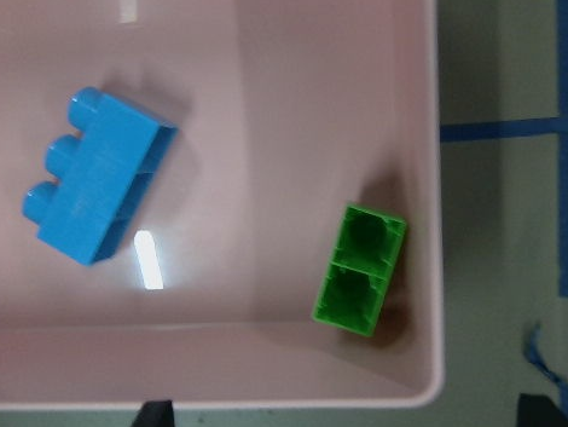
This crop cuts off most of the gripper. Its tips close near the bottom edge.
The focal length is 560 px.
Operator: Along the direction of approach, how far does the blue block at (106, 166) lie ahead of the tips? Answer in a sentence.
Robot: The remaining forward travel before the fingers are even with the blue block at (106, 166) is 0.168 m.
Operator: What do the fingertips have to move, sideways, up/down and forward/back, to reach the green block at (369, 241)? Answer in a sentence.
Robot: The TCP reaches the green block at (369, 241) after a tool-frame translation of 0.026 m right, 0.022 m up and 0.159 m forward.
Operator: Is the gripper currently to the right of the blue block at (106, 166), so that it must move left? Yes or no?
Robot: yes
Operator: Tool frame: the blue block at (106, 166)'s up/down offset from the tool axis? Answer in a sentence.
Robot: Relative to where the jaws point in the wrist view, the blue block at (106, 166) is 0.063 m up.
